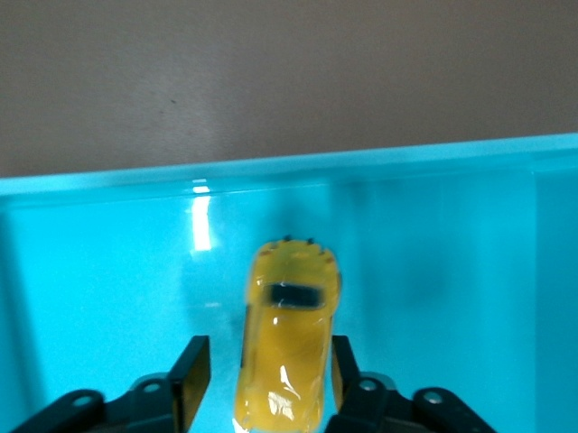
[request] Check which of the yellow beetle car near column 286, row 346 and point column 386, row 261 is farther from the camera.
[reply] point column 386, row 261
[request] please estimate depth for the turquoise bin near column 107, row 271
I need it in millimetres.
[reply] 188
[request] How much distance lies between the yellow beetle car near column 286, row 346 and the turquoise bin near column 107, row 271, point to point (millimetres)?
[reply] 107
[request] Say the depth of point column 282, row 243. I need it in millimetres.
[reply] 170
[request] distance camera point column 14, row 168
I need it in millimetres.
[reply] 178
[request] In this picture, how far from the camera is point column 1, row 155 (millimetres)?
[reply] 177
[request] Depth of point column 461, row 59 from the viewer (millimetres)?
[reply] 187
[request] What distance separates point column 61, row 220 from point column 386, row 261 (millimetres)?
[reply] 176
